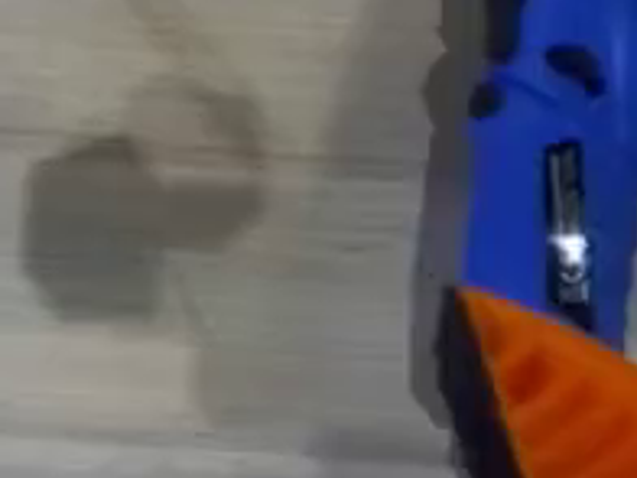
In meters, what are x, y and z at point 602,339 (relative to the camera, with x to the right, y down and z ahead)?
(0.074, 0.027, 0.330)

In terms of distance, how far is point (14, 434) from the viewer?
0.365 meters

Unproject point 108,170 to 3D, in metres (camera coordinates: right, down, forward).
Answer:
(-0.063, -0.020, 0.351)

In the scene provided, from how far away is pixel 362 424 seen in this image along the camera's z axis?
0.374 meters

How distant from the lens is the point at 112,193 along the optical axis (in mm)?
353

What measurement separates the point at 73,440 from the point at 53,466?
11 mm

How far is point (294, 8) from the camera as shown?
347 mm

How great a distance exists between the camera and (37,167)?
1.147 feet

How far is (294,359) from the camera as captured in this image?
14.48 inches

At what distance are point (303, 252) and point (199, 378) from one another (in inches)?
2.01

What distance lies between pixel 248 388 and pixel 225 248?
0.147 ft

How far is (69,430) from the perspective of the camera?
1.202ft

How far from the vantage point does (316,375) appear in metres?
0.369

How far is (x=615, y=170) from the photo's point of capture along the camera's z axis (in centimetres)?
32.2

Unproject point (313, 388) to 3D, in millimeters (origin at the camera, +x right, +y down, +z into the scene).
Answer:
(-2, 46, 370)

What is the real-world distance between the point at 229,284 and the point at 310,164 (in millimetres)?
44
